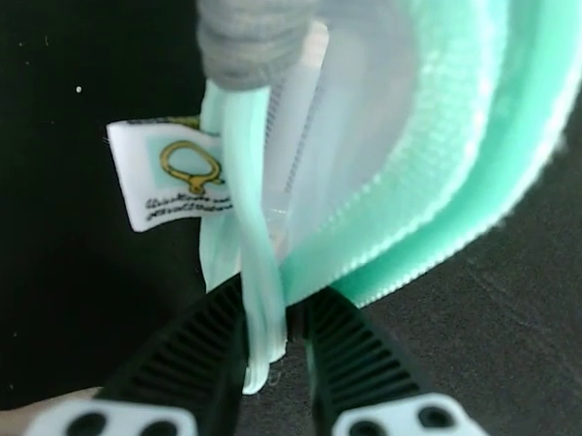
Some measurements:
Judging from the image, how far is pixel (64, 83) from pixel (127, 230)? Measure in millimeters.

89

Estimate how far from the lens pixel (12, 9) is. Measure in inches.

9.4

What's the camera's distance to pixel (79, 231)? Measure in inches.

9.4

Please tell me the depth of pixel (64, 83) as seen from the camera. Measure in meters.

0.244

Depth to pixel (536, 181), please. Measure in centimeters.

34.3

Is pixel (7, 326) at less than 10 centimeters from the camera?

no

